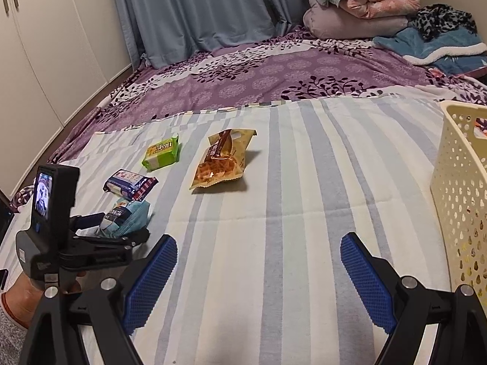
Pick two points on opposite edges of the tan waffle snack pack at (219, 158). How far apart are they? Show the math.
Real size ≈ 6.0 cm
Edge pixels: (204, 153), (245, 167)
Size in the image = √((245 − 204)² + (167 − 153)²) = 43 px
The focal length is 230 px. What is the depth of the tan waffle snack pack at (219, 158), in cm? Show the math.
Distance = focal length × real size / size in the image = 230 × 6.0 / 43 = 32.1 cm
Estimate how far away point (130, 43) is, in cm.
113.5
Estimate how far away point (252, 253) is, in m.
0.221
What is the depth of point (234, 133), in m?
0.319
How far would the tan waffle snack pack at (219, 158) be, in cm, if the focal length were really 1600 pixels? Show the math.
Distance = focal length × real size / size in the image = 1600 × 6.0 / 43 = 223.3 cm
